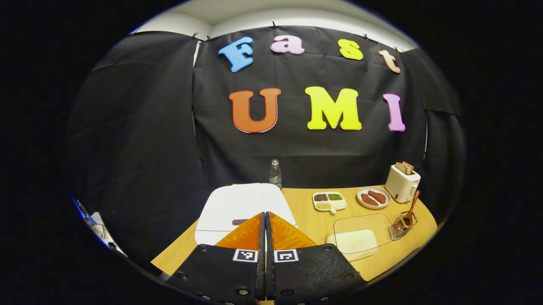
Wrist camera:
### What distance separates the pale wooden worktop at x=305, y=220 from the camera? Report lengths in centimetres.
46.2cm

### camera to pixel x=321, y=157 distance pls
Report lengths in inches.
29.6in

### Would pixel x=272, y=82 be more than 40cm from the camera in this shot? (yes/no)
yes

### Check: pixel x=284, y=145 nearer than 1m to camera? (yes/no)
yes

